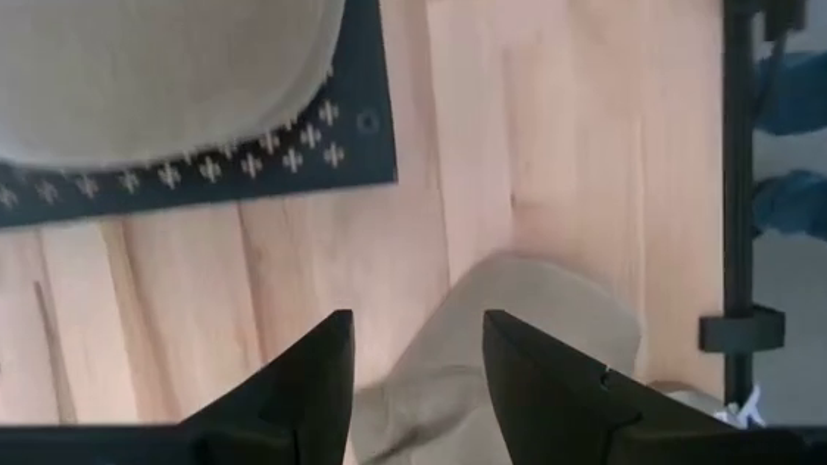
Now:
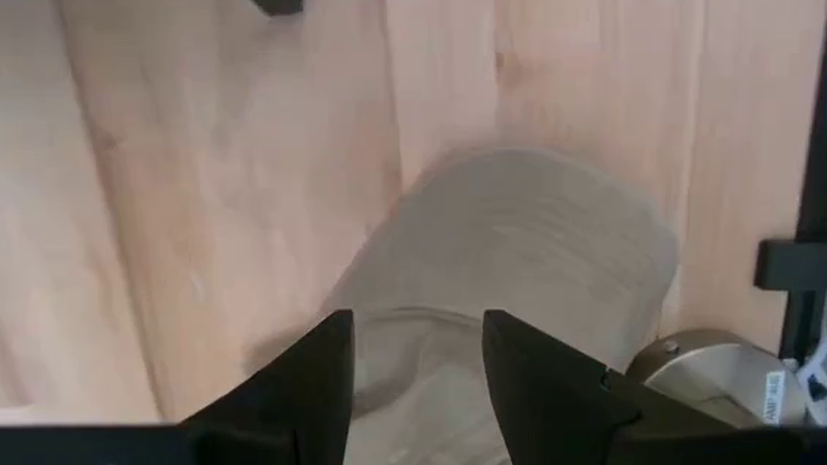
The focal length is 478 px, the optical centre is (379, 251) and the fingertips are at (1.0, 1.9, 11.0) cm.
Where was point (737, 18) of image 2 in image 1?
[666, 172]
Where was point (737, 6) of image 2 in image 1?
[665, 165]
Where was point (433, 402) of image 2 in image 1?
[478, 432]
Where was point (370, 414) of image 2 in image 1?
[434, 440]
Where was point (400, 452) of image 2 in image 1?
out of view
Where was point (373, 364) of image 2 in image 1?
[433, 406]
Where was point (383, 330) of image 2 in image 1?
[439, 382]
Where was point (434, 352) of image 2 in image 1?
[475, 398]
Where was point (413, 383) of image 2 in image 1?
[463, 419]
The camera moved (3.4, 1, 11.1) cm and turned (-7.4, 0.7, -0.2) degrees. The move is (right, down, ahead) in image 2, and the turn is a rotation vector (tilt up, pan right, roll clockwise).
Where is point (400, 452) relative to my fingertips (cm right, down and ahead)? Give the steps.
Match in image 1: out of view, so can't triangulate
Depth ≈ 22.3 cm
Right of the camera = (x - centre x) * depth / focal length = (400 - 379) * 22.3 / 478 = 1.0 cm
Down from the camera = (y - centre y) * depth / focal length = (452 - 251) * 22.3 / 478 = 9.4 cm
Offset = (right, down, depth) - fingertips = (1.0, 9.4, 22.3) - (1.0, 1.9, 11.0) = (0.0, 7.5, 11.3) cm
Is that point where the fingertips would close? no
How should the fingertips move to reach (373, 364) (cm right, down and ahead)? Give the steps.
Match in image 1: (433, 406)
Lens distortion: small
Without the rotation = (433, 406) rotated by (7.4, -0.7, 0.2) degrees = (425, 340)
Parallax in x = 425 - 373 = 52 px
Pixels from centre = 425 - 379 = 46 px
Depth = (focal length * move right - pixels from centre * move ahead) / parallax = (478 * 3.4 - 46 * 11.1) / 52 = (1625.2 - 510.6) / 52 = 1114.6 / 52 = 21.4 cm
Right of the camera = (x - centre x) * depth / focal length = (373 - 379) * 21.4 / 478 = -0.3 cm
Down from the camera = (y - centre y) * depth / focal length = (364 - 251) * 21.4 / 478 = 5.1 cm
Offset = (right, down, depth) - fingertips = (-0.3, 5.1, 21.4) - (1.0, 1.9, 11.0) = (-1.3, 3.2, 10.4) cm
Is that point where the fingertips would close? no
